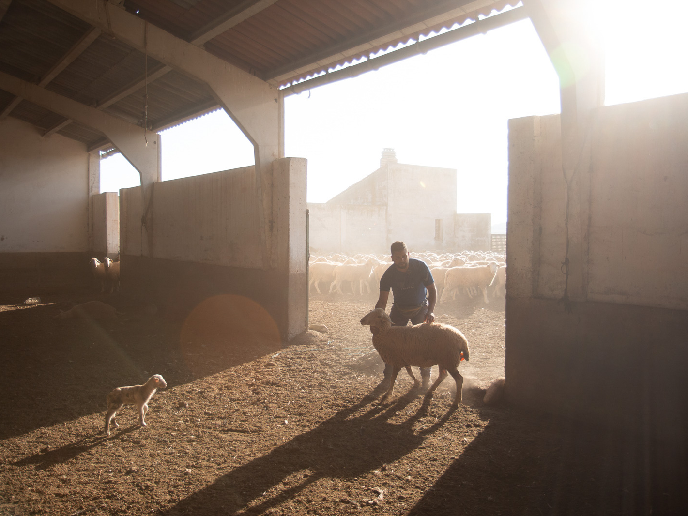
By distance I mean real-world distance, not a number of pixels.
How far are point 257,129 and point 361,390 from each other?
198 inches

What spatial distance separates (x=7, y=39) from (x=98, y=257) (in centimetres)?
918

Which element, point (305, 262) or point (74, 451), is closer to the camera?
point (74, 451)

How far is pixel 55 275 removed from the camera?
15.8 metres

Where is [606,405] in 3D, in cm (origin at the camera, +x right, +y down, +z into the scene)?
(229, 129, 387)

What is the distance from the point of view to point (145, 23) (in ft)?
22.9

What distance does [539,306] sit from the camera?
14.4 ft

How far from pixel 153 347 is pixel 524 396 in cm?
551

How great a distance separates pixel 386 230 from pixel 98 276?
62.0 ft

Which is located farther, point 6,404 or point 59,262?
point 59,262

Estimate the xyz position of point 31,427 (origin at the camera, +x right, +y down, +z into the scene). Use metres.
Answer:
(-2.91, 1.58, 4.01)

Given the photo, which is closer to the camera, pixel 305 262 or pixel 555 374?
pixel 555 374

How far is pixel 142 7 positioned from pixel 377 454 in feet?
23.8

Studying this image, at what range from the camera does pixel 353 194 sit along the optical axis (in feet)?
107

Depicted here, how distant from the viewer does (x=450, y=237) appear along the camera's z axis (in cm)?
3027

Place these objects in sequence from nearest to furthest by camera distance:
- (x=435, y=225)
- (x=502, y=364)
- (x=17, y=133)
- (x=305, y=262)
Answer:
(x=502, y=364), (x=305, y=262), (x=17, y=133), (x=435, y=225)

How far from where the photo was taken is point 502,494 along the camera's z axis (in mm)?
3047

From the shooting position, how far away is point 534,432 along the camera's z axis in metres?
3.93

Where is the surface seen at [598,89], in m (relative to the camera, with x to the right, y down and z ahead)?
(2.37, -1.57, 4.14)

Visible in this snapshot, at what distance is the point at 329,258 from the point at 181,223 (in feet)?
27.6

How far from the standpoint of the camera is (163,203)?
11178 mm

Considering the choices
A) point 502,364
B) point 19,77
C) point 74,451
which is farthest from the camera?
point 19,77

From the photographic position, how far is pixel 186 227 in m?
10.2
